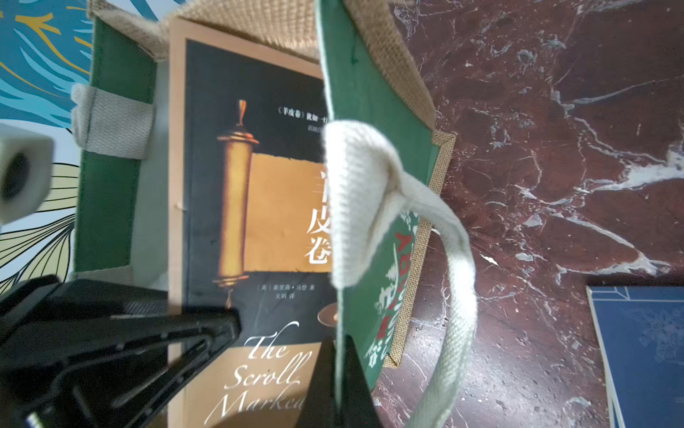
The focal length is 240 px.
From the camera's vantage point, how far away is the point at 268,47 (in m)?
0.112

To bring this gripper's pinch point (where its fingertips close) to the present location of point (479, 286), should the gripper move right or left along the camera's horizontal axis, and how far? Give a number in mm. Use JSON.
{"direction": "right", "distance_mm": 145}

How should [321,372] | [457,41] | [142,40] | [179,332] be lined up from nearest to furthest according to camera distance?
1. [321,372]
2. [179,332]
3. [142,40]
4. [457,41]

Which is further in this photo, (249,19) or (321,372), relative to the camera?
(249,19)

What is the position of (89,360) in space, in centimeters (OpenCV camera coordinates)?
(-10.0, 5.7, 9.8)

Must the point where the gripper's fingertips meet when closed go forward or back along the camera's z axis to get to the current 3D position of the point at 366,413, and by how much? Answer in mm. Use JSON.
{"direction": "back", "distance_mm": 35}

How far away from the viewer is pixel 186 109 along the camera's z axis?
107mm

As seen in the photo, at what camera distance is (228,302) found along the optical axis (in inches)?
5.09

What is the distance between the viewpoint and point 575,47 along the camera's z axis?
209mm

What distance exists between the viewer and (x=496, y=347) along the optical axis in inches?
9.22

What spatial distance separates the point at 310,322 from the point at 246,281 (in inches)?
1.80

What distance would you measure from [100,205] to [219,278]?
0.124 metres

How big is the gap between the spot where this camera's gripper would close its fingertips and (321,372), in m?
0.022

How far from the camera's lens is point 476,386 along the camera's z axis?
24.2 cm

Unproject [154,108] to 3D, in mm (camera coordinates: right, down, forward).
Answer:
(-134, -70, 178)

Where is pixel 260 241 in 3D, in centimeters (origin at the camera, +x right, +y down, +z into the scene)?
(-4.0, 1.5, 12.8)

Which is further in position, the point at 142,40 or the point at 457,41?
the point at 457,41

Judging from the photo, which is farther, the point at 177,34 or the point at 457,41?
the point at 457,41

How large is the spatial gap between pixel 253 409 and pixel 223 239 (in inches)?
4.01

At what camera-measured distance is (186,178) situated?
0.368 ft

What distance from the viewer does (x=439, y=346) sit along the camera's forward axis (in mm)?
260

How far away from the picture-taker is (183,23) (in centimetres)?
10.1

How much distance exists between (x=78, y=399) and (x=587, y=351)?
0.336 metres

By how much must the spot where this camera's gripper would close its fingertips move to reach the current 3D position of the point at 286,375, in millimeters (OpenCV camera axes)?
(-31, 44, 53)

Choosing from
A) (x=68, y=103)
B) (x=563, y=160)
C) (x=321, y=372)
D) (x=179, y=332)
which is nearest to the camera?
(x=321, y=372)

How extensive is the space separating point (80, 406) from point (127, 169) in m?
0.140

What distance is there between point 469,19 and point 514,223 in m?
0.202
